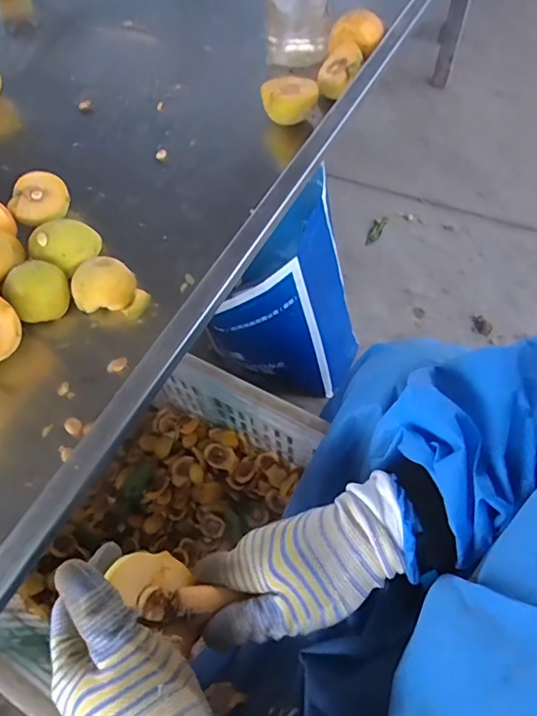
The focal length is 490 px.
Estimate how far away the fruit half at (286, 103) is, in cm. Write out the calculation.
Edges: (260, 96), (318, 96)
Actual span: about 6.9 cm
Apparent span = 318 - 260 = 58 px
Distance = focal length * actual span / apparent span = 490 * 6.9 / 58 = 58.3 cm
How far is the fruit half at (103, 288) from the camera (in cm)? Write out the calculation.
Edges: (70, 284), (137, 284)
Actual span: about 6.5 cm
Apparent span = 137 - 70 = 67 px
Distance = focal length * actual span / apparent span = 490 * 6.5 / 67 = 47.5 cm
